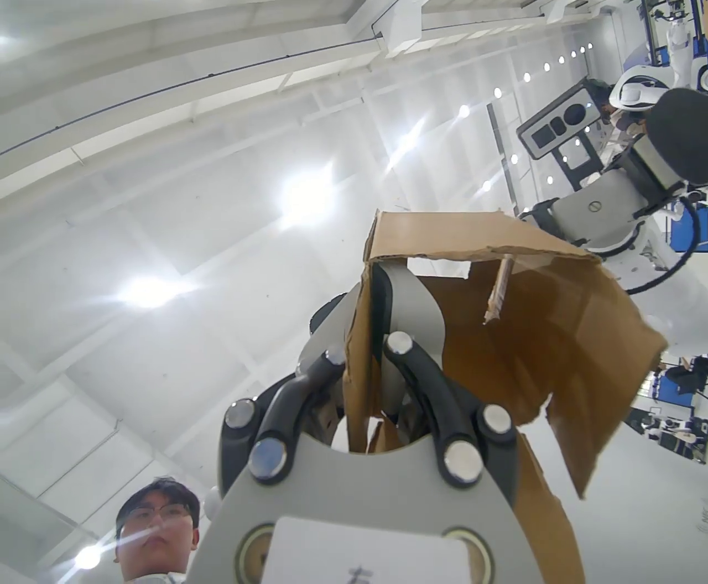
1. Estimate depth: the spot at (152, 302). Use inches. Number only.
133.7
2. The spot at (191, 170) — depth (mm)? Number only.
3380
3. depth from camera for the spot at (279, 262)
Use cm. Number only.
401.7
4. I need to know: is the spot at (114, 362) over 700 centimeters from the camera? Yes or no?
No.
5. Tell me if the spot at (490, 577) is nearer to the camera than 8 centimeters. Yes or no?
Yes.
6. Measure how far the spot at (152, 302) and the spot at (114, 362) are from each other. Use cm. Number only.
98.6
